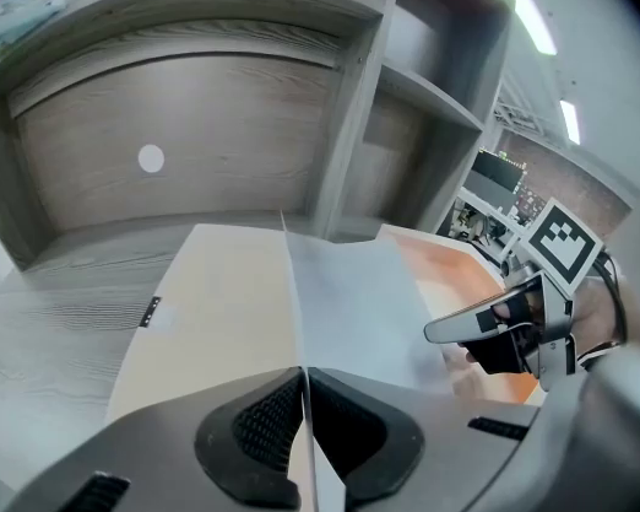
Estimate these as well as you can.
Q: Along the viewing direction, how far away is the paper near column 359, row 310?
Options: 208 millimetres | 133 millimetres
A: 208 millimetres
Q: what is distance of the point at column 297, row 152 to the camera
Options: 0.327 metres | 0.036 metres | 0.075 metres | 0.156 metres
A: 0.327 metres
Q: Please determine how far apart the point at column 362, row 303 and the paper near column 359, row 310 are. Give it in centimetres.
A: 1.1 centimetres.
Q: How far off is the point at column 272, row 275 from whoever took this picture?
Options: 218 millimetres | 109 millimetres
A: 218 millimetres
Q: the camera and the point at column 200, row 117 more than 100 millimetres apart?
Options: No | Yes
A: Yes
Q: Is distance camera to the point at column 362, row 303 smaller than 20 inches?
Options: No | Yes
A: Yes
